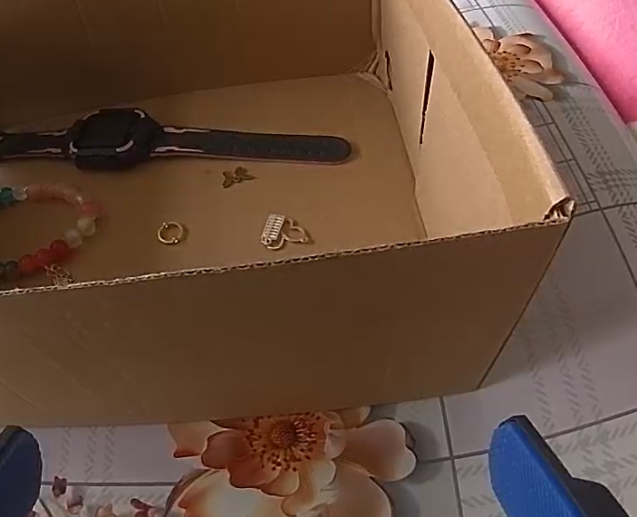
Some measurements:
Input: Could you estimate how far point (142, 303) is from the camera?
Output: Roughly 13.2 centimetres.
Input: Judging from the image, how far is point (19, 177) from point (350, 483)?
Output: roughly 25.6 centimetres
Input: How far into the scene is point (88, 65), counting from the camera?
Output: That's 30.3 centimetres.
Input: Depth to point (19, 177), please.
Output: Looks like 29.9 centimetres.
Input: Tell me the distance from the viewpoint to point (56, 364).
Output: About 15.7 centimetres from the camera.
